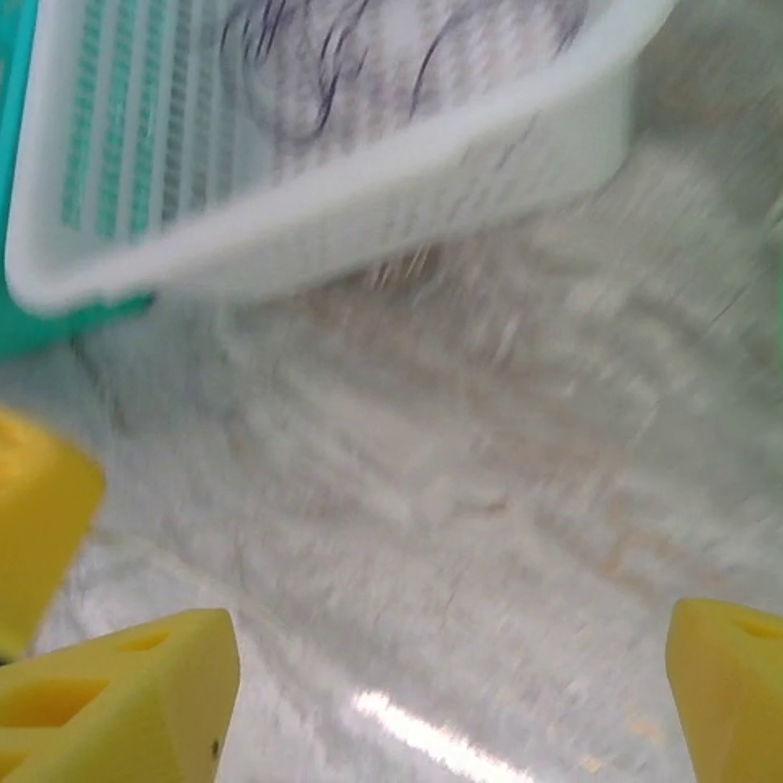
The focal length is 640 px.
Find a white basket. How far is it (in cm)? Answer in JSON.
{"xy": [154, 188], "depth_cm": 30.0}
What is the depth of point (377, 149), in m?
0.17
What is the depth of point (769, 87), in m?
0.23
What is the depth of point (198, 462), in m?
0.32
